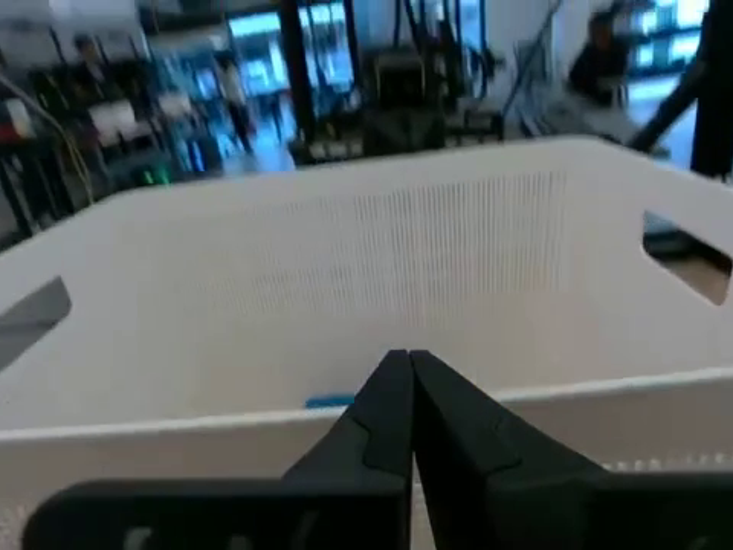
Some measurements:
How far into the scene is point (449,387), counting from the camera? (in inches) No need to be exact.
roughly 3 in
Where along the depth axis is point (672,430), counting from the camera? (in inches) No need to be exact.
roughly 4 in
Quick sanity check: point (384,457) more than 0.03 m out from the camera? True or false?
true
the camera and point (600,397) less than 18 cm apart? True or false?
true
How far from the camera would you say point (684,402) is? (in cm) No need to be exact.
roughly 11 cm
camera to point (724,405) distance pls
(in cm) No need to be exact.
roughly 11 cm
